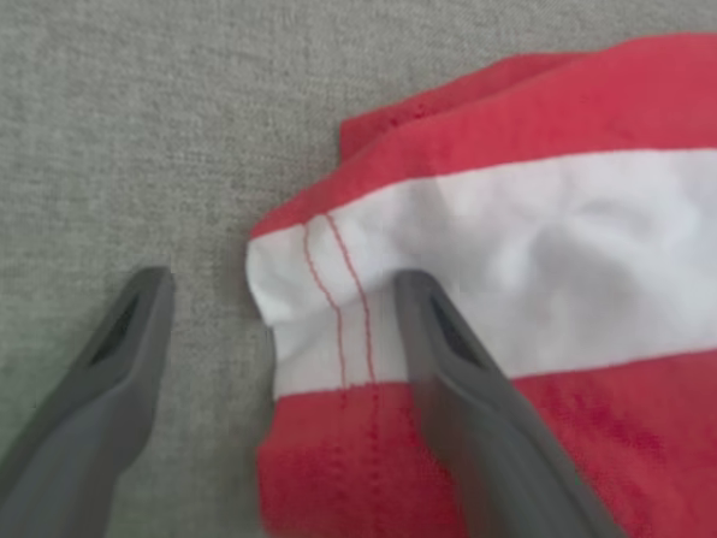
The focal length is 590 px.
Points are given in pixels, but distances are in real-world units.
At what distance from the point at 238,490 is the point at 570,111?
0.09 m

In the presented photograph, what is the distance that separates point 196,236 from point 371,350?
38 mm

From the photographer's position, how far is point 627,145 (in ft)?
0.35

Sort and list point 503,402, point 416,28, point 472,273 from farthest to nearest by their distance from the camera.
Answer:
point 416,28 > point 472,273 > point 503,402

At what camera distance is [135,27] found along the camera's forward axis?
108mm

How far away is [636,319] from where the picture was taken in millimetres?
96

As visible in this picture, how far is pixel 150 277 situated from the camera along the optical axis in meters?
0.09

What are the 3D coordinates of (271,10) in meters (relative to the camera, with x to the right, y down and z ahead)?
(-0.019, -0.056, 0.123)

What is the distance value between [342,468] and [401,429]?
0.01m

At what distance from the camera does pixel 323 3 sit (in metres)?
0.13

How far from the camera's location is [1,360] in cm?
8.9

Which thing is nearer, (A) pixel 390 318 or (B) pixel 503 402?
(B) pixel 503 402

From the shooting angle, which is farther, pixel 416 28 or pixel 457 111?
pixel 416 28

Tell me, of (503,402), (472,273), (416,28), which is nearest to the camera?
(503,402)

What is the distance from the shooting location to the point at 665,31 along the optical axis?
0.19 metres

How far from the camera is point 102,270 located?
0.323 ft

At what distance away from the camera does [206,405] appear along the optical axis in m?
0.10

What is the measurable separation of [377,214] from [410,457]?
0.04 meters

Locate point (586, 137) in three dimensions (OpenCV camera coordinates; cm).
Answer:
(4.0, -2.3, 10.6)

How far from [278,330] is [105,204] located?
0.125 feet

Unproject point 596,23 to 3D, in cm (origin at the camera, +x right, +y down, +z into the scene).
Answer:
(7.0, -7.3, 17.6)

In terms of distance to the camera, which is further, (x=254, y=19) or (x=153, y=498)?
(x=254, y=19)

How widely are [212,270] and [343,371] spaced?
0.03m
